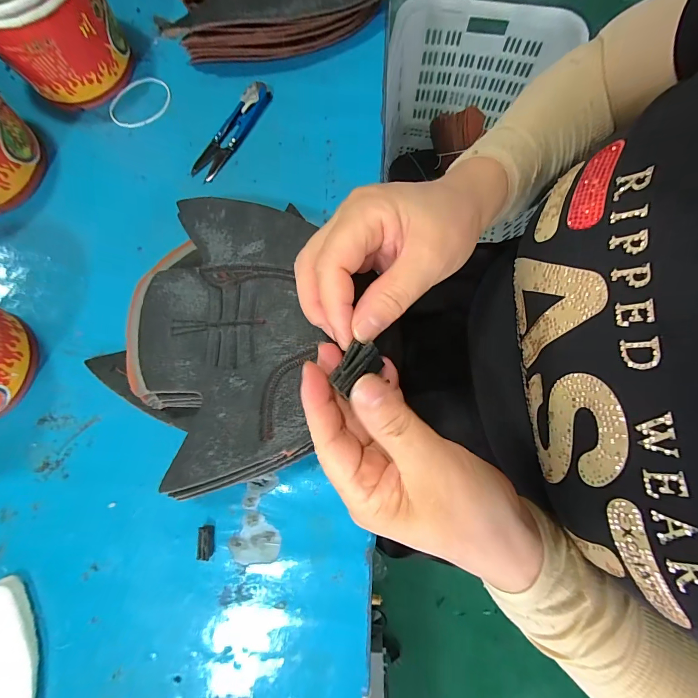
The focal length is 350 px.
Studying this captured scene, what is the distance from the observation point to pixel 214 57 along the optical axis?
1.071 ft

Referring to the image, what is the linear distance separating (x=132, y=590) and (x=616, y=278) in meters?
0.355

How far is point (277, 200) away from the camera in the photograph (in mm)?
305

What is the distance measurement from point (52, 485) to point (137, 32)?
1.411 ft

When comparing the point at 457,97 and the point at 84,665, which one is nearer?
the point at 84,665

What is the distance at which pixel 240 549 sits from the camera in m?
0.247

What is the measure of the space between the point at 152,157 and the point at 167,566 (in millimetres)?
340

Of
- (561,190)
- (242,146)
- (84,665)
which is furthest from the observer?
(242,146)

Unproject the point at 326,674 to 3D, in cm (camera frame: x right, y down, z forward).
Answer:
(-1.5, 21.5, 23.1)

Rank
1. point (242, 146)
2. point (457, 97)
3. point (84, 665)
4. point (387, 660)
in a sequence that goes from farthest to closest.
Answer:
point (457, 97)
point (387, 660)
point (242, 146)
point (84, 665)

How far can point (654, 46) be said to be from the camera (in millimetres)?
222

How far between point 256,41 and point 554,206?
30.3cm

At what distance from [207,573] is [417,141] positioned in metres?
1.335

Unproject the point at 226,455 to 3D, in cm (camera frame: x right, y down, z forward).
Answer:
(-7.6, 6.6, 21.7)

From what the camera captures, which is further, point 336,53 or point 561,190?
point 336,53

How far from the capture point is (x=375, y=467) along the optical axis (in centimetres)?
17.3

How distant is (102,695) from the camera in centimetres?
23.1

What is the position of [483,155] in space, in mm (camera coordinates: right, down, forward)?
(82, -119, 215)

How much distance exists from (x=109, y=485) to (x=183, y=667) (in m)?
0.134

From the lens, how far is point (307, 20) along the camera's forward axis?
0.305m

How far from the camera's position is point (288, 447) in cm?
22.0

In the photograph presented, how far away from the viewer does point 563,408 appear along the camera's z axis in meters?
0.181
